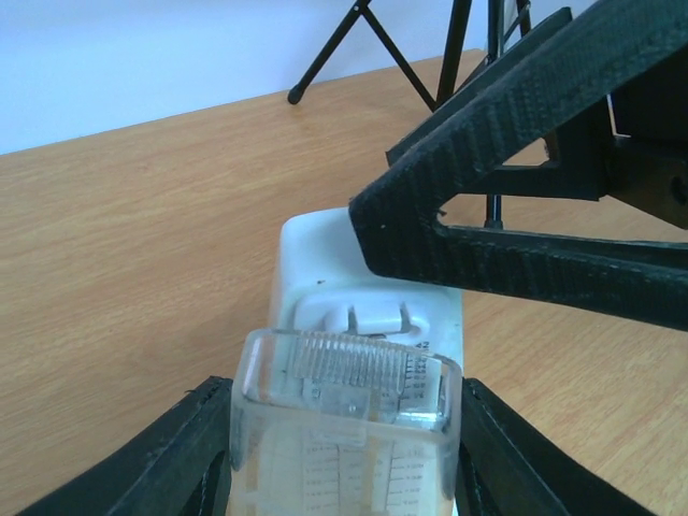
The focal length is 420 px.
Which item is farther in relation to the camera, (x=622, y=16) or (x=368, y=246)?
(x=368, y=246)

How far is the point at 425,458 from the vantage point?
78 millimetres

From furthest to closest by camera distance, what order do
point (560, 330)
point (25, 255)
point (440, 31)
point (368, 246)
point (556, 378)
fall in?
point (440, 31), point (25, 255), point (560, 330), point (556, 378), point (368, 246)

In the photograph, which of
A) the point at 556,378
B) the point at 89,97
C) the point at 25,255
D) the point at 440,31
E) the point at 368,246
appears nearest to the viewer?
the point at 368,246

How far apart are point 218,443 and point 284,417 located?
0.013 meters

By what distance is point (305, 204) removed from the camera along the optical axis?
16.61 inches

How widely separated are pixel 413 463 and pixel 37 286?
37.1 centimetres

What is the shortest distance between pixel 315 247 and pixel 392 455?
1.77 inches

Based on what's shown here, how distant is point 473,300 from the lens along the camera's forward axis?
1.106 ft

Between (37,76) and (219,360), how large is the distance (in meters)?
0.402

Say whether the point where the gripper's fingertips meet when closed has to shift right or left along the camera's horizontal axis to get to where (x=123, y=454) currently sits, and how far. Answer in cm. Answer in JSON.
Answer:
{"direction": "left", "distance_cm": 3.3}

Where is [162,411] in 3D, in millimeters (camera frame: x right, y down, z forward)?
(-114, 100, 269)

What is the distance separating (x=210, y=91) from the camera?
565 millimetres

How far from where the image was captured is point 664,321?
6.4cm

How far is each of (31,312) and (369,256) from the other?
0.348 m

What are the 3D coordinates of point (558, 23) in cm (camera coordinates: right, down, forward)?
(7.3, -7.8, 13.9)

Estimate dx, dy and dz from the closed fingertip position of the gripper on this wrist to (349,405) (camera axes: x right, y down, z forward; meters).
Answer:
(0.001, -0.005, -0.016)

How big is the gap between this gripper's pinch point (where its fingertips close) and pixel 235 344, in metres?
0.225

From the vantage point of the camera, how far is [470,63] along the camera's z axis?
0.709 metres

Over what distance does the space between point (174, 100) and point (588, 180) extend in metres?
0.530

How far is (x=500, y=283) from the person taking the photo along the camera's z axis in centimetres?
7.2

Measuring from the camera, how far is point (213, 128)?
53.3cm

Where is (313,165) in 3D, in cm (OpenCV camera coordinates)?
(-3.1, -10.1, 47.4)

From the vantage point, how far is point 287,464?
0.081 meters

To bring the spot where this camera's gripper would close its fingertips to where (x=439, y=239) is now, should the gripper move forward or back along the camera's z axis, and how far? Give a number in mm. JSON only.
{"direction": "back", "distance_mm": 23}

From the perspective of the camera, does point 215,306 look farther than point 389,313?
Yes

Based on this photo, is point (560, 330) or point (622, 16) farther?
point (560, 330)
